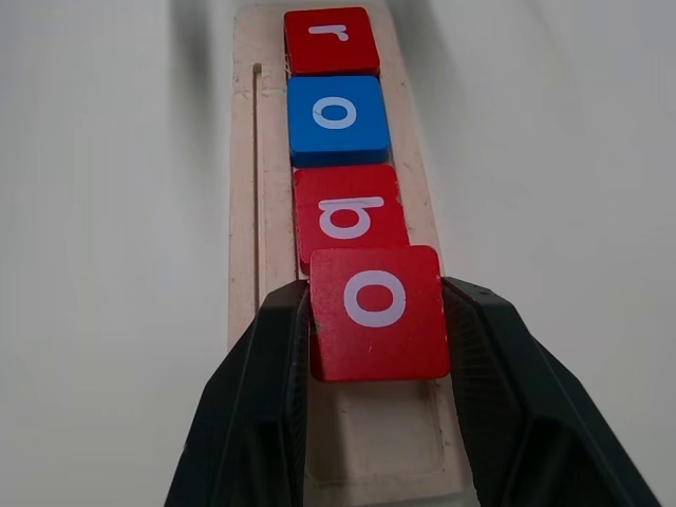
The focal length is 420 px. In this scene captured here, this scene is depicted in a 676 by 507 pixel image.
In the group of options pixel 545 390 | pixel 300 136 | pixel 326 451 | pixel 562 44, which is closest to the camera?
pixel 545 390

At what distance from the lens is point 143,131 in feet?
0.480

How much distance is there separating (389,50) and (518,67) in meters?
0.054

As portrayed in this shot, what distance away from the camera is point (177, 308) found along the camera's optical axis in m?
0.124

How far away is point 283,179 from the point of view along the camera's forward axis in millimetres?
132

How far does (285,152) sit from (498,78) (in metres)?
0.092

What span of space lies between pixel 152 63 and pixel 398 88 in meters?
0.093

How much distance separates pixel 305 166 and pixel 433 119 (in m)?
0.055

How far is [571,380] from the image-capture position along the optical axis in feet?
0.210

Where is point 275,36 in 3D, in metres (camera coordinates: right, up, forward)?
(-0.022, 0.080, 0.153)

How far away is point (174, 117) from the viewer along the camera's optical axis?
0.149m

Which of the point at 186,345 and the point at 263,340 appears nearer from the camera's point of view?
the point at 263,340

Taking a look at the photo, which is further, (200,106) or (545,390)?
(200,106)

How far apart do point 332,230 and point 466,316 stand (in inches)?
2.04

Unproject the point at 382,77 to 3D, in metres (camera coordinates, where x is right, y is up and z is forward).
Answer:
(0.018, 0.063, 0.149)

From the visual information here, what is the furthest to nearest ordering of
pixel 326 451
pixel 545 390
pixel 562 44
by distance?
pixel 562 44
pixel 326 451
pixel 545 390

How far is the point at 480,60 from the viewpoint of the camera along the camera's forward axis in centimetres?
16.5

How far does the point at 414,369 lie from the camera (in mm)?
89

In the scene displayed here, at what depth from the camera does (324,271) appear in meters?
0.096

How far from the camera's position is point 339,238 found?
12.1 centimetres

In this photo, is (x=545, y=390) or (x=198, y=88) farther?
(x=198, y=88)

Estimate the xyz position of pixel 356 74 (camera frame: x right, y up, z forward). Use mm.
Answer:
(8, 63, 145)
